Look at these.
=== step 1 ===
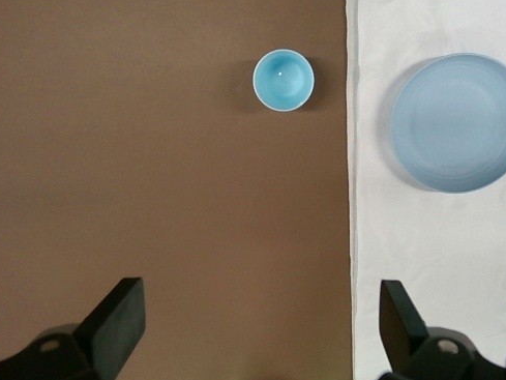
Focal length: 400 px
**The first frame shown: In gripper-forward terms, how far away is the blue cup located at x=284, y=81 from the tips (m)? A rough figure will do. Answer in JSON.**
{"estimate_m": 0.42}

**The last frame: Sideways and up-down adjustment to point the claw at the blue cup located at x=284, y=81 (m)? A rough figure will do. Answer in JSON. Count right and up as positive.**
{"right_m": 0.01, "up_m": 0.13}

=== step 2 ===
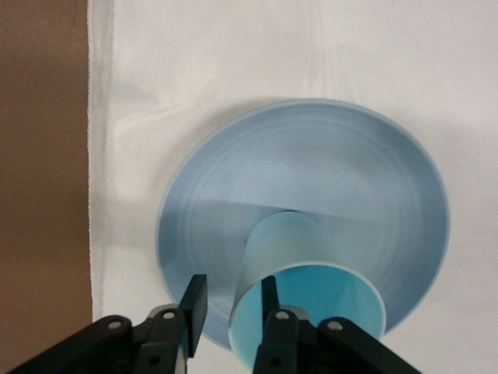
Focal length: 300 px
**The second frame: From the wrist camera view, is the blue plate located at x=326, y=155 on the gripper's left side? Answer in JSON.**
{"estimate": false}

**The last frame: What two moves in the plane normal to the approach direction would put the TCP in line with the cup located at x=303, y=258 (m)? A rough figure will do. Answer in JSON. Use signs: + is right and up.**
{"right_m": 0.03, "up_m": 0.03}

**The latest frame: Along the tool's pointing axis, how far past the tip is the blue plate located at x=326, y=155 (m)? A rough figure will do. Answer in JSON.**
{"estimate_m": 0.05}

